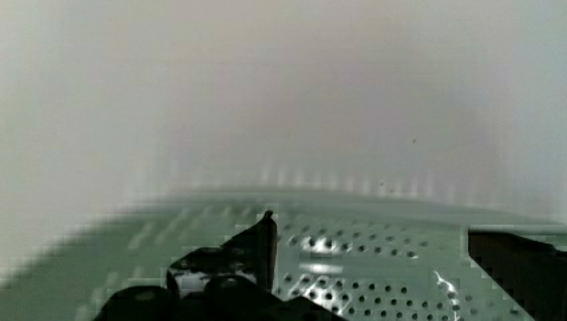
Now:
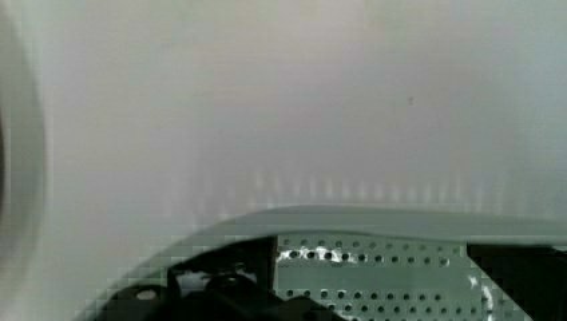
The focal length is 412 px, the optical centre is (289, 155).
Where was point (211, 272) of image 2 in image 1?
on the gripper
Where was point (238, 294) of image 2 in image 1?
on the gripper
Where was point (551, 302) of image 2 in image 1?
on the gripper
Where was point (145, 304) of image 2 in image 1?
on the gripper
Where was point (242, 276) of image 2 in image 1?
on the gripper
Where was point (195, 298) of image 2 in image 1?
on the gripper
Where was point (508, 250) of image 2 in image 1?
on the gripper
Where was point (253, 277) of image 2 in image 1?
on the gripper
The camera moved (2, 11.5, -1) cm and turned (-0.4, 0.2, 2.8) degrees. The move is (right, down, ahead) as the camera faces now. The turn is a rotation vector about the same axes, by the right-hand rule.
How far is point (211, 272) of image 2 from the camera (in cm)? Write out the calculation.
Same point in image 1: it moves with the camera, so can't triangulate
Depth by eye ≈ 11.5 cm
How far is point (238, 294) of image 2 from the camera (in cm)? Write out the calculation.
Same point in image 1: it moves with the camera, so can't triangulate
Depth by eye ≈ 9.8 cm
